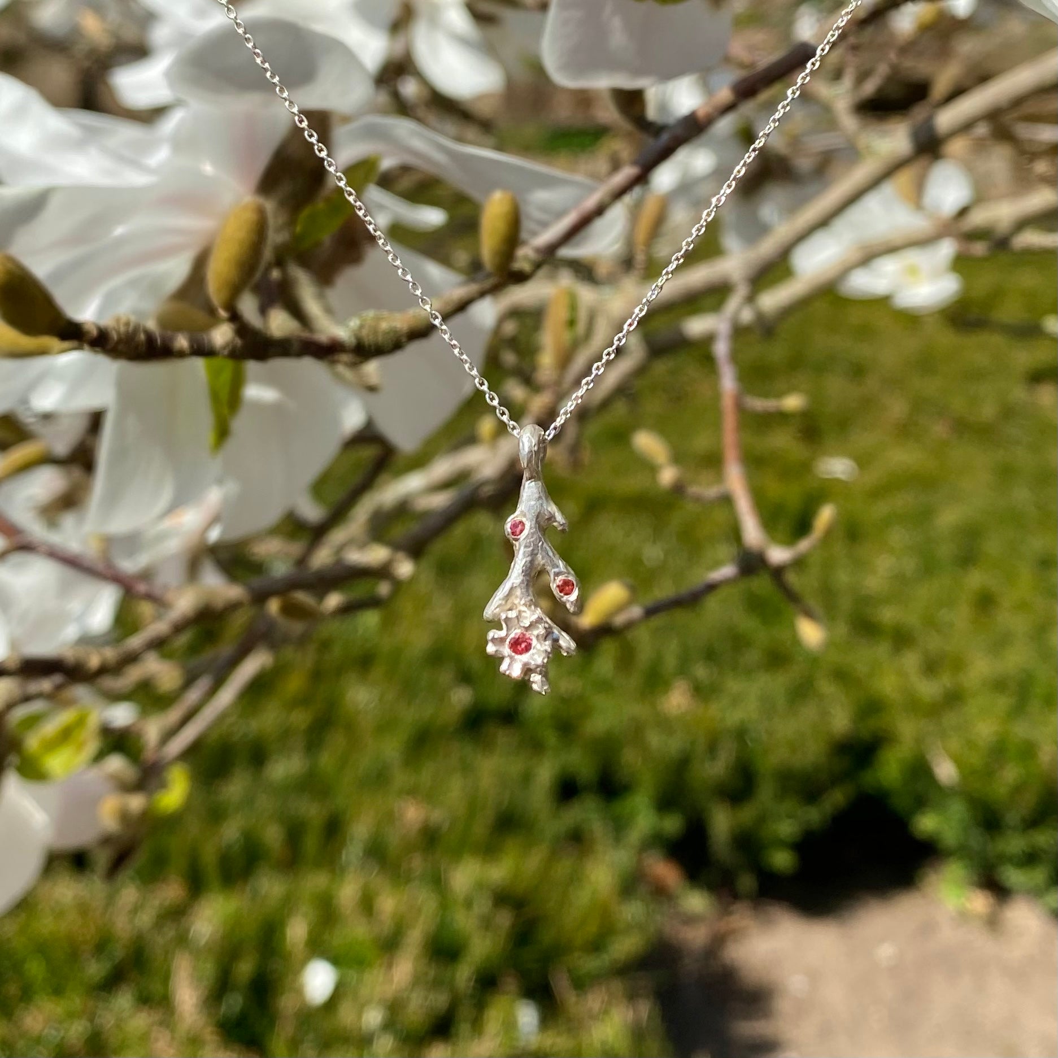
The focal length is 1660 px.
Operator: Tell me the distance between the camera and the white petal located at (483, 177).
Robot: 32.9 cm.
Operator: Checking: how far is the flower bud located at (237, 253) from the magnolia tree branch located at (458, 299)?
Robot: 4.3 cm.
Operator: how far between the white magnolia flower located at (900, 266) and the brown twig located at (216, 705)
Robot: 30.5 cm.
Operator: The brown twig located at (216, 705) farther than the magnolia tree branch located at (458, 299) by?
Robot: 15.7 cm.
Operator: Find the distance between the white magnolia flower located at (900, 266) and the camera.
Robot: 61.1 cm.
